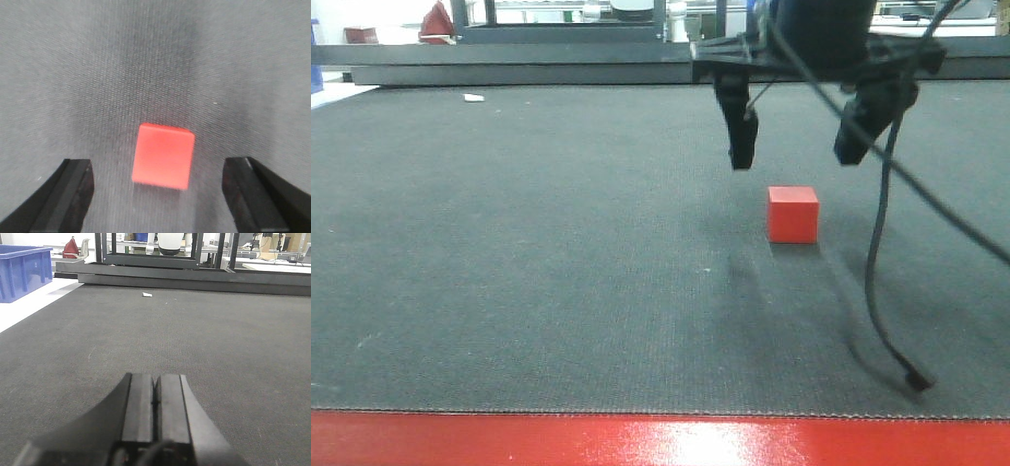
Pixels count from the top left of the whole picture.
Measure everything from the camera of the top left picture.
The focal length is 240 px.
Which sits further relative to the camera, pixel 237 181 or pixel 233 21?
pixel 233 21

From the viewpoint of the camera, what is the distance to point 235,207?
0.307ft

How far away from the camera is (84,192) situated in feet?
0.33

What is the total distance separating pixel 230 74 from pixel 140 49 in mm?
70

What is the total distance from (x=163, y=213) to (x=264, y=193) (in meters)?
0.11

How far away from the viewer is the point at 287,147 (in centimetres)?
18.2

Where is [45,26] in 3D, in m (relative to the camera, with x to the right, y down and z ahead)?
(-0.082, -0.061, 0.180)

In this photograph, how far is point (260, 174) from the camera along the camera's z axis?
9.5 centimetres

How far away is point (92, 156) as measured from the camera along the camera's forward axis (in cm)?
18.0

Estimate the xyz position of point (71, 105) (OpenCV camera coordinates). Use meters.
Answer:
(-0.062, -0.002, 0.180)

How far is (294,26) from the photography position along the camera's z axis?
183 mm

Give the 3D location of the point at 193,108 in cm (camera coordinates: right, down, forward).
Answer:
(2.9, 0.0, 18.1)

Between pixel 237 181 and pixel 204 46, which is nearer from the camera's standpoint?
pixel 237 181

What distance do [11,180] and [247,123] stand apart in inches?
7.09

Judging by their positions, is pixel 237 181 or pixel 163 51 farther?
pixel 163 51

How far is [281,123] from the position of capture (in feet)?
0.60

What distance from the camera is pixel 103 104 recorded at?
18.0cm

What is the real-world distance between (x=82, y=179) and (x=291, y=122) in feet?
0.52

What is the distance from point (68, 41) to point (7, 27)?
0.151 feet

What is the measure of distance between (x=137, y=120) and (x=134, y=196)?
5.7 centimetres

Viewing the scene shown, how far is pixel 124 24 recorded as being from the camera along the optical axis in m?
0.18
